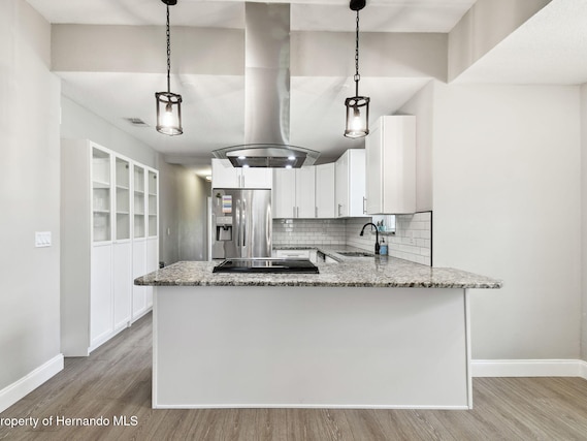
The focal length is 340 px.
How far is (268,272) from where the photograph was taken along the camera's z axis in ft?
7.25

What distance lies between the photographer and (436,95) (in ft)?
9.23

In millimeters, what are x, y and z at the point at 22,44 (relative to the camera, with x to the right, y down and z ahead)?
(-1896, -1225, 2323)

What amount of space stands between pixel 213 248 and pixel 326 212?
1792 millimetres

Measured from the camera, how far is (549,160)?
281 centimetres

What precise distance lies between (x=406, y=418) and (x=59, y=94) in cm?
349

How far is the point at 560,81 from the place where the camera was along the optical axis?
2.75m

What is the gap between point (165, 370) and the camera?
83.8 inches

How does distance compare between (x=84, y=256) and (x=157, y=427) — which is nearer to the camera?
(x=157, y=427)

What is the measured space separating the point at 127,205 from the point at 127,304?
44.8 inches

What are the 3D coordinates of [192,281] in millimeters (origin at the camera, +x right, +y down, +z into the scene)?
(-577, 346, 1931)

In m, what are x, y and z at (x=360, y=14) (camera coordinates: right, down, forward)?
(0.49, -1.51, 2.55)

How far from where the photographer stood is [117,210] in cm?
370

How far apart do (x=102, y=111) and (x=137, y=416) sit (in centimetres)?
295

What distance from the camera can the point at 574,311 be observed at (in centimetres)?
283

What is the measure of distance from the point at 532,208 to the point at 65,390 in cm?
380

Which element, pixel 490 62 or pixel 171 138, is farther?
pixel 171 138

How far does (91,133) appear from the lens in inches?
142

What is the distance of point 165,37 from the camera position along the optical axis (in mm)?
2674

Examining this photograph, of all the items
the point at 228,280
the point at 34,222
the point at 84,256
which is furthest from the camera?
the point at 84,256

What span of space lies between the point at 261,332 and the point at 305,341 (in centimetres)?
29

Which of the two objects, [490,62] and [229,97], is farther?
[229,97]

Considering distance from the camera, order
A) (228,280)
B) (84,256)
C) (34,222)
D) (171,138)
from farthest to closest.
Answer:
1. (171,138)
2. (84,256)
3. (34,222)
4. (228,280)
